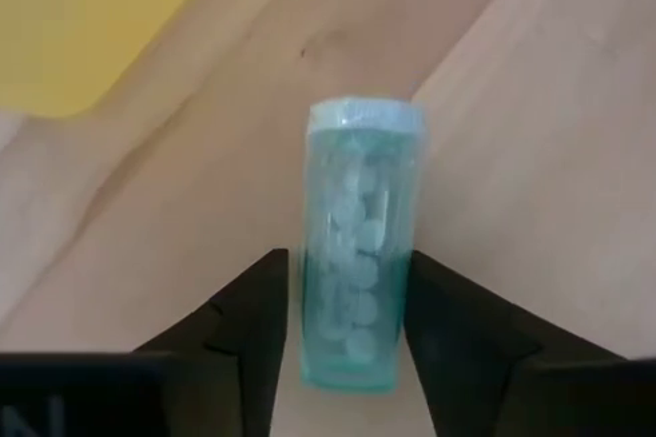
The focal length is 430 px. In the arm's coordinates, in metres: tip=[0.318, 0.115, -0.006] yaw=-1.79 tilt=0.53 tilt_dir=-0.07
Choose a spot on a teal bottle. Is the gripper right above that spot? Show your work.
Teal bottle: at (358, 277)
Where the gripper would land: (343, 275)
Gap right in the picture: about 0.004 m
Gap up in the picture: about 0.000 m
Picture right, in the arm's axes = (cos(yaw), sin(yaw)) = (cos(-1.79), sin(-1.79)) = (-0.217, -0.976)
Picture up, in the arm's axes = (-sin(yaw), cos(yaw)) = (0.976, -0.217)
Move = gap right * picture right + gap up * picture up = 0.004 * (-0.217, -0.976) + 0.000 * (0.976, -0.217) = (-0.001, -0.004) m
Goal = tip + move = (0.318, 0.115) + (-0.001, -0.004) = (0.317, 0.111) m
Length of the move = sqrt((-0.001)^2 + (-0.004)^2) = 0.004 m
Lined up (within 0.02 m)? 0.004 < 0.02, so yes
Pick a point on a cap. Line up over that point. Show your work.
Cap: at (366, 115)
Where the gripper would land: (343, 275)
Gap right in the picture: about 0.006 m
Gap up in the picture: about 0.036 m
Picture right, in the arm's axes = (cos(yaw), sin(yaw)) = (cos(-1.79), sin(-1.79)) = (-0.217, -0.976)
Picture up, in the arm's axes = (-sin(yaw), cos(yaw)) = (0.976, -0.217)
Move = gap right * picture right + gap up * picture up = 0.006 * (-0.217, -0.976) + 0.036 * (0.976, -0.217) = (0.034, -0.014) m
Goal = tip + move = (0.318, 0.115) + (0.034, -0.014) = (0.352, 0.101) m
Length of the move = sqrt(0.034^2 + (-0.014)^2) = 0.037 m
Lined up before the move (within 0.02 m)? 0.037 >= 0.02, so no
